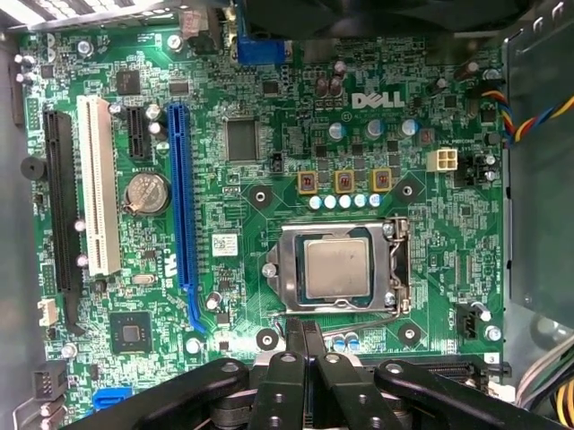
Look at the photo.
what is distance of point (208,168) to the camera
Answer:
Roughly 18.2 cm
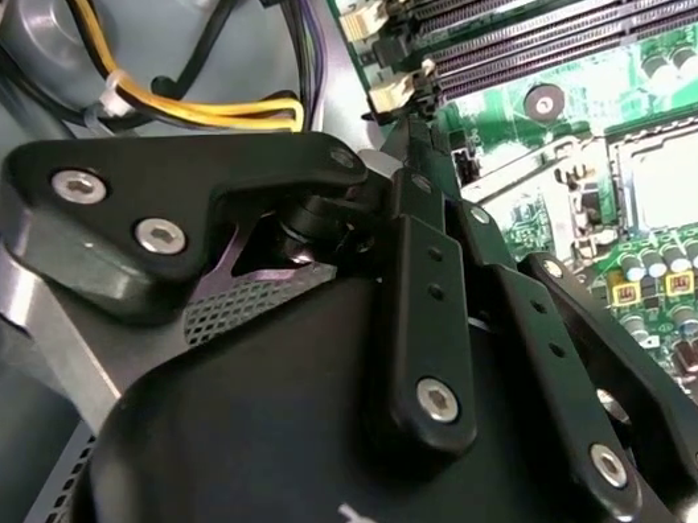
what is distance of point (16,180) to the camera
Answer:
Roughly 6.9 cm
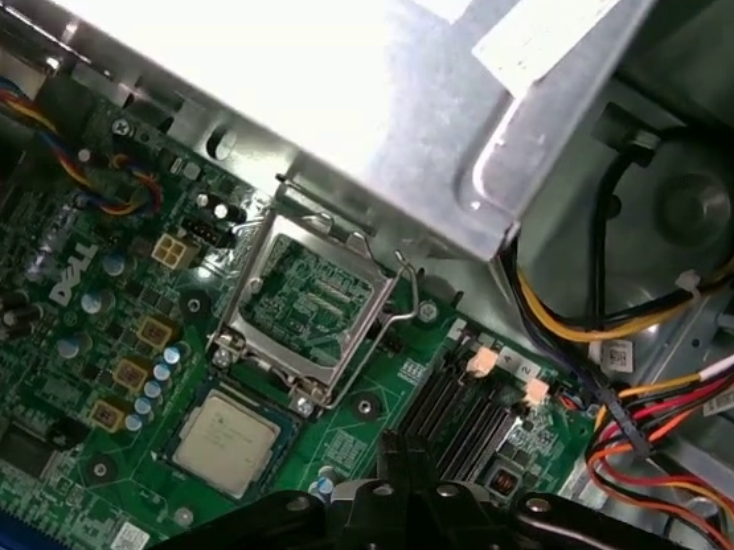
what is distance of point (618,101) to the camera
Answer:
Roughly 19.9 cm
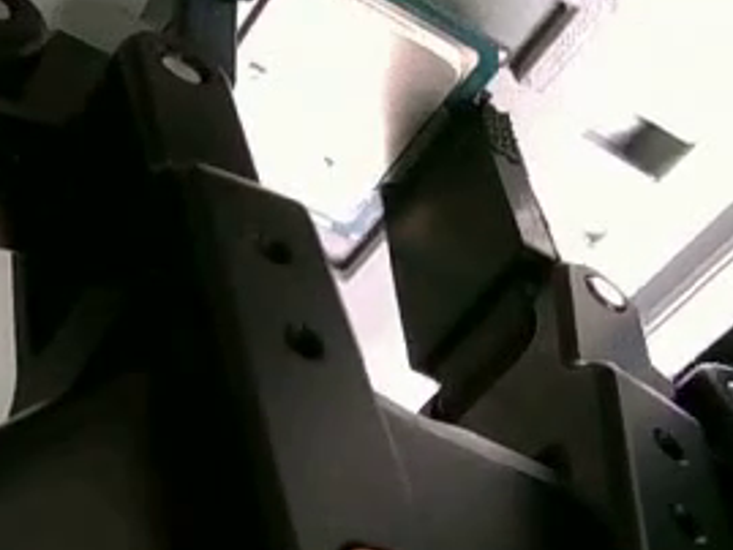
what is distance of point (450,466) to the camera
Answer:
Roughly 9.3 cm
